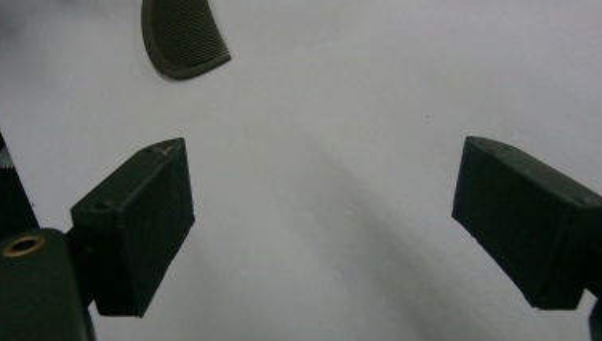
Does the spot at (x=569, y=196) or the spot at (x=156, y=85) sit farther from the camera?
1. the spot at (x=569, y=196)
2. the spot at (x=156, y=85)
2
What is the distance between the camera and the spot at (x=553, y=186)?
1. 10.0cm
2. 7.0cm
2
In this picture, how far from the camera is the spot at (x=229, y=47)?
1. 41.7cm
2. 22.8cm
2
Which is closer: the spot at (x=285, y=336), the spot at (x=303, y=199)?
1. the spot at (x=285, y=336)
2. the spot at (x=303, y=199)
1
